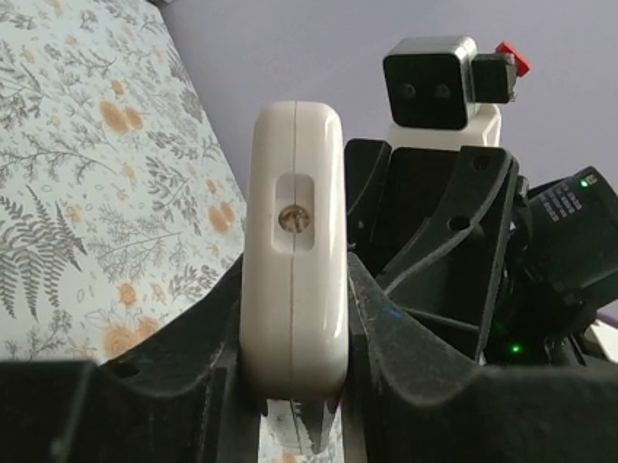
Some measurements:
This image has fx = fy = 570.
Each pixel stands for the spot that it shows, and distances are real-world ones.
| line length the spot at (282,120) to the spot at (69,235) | 39.9 centimetres |
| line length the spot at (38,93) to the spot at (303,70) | 43.1 centimetres |
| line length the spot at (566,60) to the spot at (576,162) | 13.4 centimetres |
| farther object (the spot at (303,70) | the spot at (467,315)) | The spot at (303,70) |
